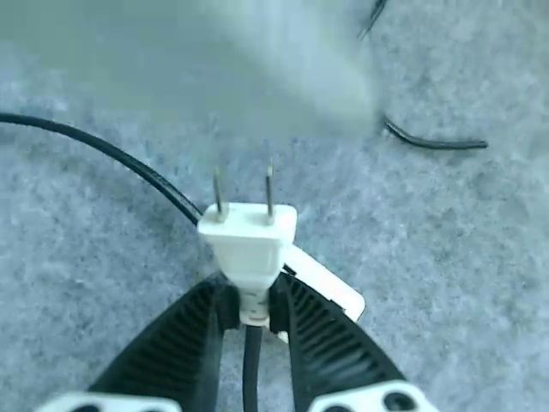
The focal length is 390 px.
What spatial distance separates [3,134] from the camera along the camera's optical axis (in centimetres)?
15.4

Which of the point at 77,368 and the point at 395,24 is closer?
the point at 77,368

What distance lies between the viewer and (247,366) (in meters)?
0.138

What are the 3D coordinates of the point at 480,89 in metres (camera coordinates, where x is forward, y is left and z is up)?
(0.177, -0.089, 0.053)

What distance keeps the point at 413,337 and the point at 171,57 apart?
154 mm

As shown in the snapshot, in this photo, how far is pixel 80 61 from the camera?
0.532 feet

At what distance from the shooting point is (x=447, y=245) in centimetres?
16.4

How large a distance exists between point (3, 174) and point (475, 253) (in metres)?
0.194

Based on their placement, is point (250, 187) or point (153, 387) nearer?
point (153, 387)

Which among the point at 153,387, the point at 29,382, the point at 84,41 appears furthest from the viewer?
the point at 84,41

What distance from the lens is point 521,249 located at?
0.167 meters

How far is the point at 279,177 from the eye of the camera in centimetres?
16.2

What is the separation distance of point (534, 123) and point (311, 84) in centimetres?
10.4

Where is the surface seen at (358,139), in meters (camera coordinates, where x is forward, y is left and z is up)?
(0.168, -0.032, 0.029)

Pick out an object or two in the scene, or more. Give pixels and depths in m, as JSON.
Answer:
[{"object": "white two-prong plug", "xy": [249, 237], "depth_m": 0.103}]

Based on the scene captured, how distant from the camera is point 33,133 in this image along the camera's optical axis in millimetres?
155

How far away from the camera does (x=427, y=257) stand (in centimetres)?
16.2

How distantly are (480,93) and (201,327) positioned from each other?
158 millimetres
